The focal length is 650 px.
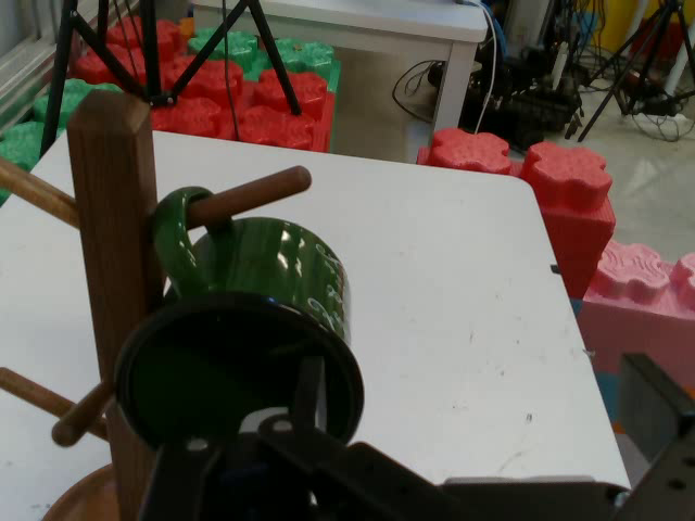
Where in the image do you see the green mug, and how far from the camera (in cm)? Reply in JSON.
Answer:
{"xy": [262, 347], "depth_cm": 25.8}

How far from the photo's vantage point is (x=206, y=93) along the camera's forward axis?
1094 mm

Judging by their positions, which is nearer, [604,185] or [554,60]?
[604,185]

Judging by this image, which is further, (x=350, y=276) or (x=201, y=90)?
(x=201, y=90)

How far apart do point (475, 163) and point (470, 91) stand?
130.9 centimetres

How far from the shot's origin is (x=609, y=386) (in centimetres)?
120.3

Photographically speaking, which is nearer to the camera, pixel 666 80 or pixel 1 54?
pixel 1 54

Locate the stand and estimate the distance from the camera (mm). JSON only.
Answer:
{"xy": [114, 250], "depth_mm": 235}

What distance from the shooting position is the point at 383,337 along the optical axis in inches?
23.77

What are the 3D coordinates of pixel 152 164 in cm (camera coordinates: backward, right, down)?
(-23.5, -6.9, -3.4)

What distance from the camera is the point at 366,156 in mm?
2054

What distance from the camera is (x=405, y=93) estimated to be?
2.465 metres

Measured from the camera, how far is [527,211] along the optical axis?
805 millimetres

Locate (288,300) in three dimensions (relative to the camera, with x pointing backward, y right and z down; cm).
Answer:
(-22.6, -2.1, 1.4)

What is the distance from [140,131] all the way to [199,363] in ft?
0.306

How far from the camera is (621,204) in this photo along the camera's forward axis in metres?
2.022

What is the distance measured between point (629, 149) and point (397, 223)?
1850 millimetres

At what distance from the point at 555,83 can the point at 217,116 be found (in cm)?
147.4

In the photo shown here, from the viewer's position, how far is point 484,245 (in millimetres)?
738
